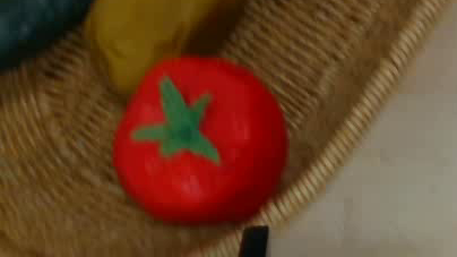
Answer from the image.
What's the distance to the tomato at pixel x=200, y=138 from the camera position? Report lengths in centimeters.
About 28 cm.

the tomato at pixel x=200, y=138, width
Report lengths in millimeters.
About 72 mm.

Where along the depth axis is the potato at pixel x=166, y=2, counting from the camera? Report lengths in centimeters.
About 30 cm.

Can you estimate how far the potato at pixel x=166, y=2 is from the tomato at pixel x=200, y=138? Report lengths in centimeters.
About 7 cm.

